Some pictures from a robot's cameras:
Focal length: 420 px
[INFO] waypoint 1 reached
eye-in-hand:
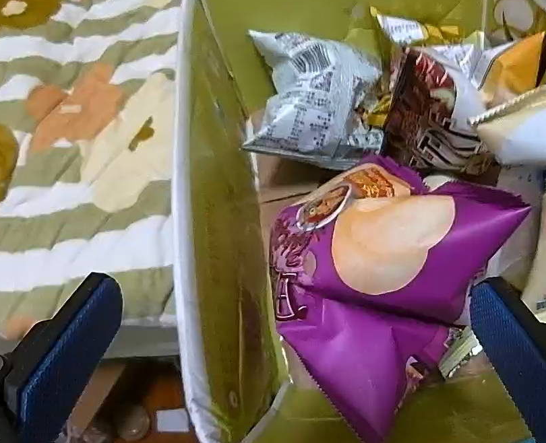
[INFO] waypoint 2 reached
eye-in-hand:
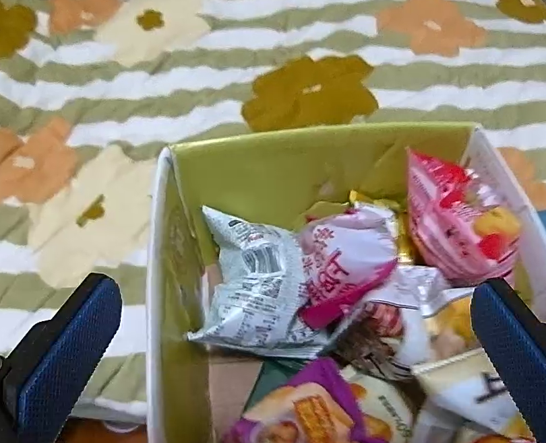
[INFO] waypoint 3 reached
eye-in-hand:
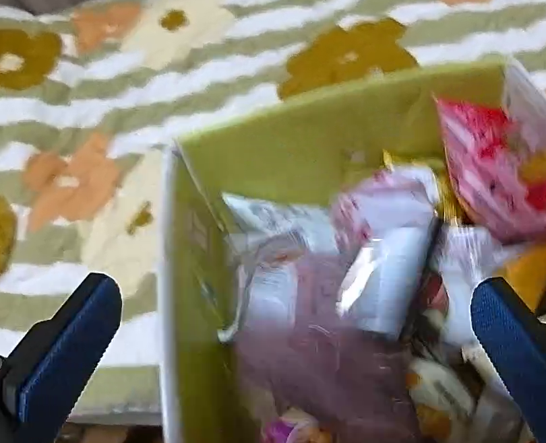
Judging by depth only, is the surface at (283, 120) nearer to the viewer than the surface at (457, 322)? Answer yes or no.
no
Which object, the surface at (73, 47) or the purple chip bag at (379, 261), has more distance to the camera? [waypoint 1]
surface at (73, 47)
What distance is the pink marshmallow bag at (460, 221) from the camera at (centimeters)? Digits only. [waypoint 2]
24.6
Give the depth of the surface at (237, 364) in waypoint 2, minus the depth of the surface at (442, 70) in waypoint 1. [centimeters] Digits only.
12.4
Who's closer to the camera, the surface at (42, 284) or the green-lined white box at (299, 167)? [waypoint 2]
green-lined white box at (299, 167)
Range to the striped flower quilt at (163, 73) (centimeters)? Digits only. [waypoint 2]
82.1
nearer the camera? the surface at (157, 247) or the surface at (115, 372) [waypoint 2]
surface at (157, 247)
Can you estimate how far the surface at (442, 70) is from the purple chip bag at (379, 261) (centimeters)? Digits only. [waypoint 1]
11.7
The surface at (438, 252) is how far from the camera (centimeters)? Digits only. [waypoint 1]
13.3
